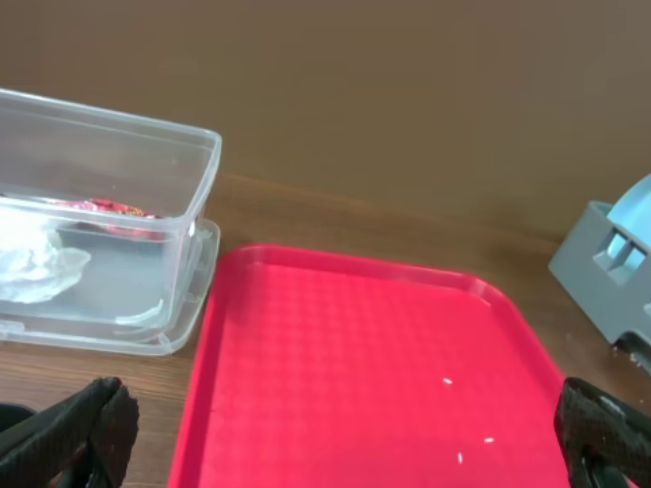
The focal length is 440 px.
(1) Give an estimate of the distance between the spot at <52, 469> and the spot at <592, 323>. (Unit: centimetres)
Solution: It's about 54.2cm.
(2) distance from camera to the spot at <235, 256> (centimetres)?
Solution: 42.2cm from the camera.
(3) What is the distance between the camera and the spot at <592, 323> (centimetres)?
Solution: Roughly 48.4cm from the viewpoint.
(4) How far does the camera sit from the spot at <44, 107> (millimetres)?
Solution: 402mm, roughly.
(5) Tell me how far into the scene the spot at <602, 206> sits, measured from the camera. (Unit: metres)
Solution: That's 0.536m.
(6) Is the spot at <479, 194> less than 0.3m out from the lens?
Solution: Nope
